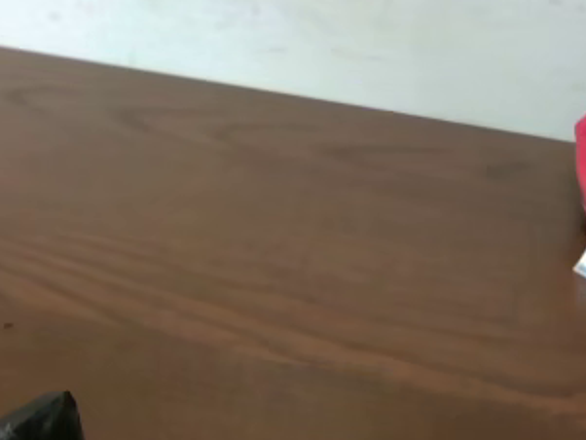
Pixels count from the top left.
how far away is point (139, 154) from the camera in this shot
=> 0.533 metres
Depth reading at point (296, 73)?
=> 0.633 metres
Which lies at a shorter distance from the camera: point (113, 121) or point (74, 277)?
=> point (74, 277)
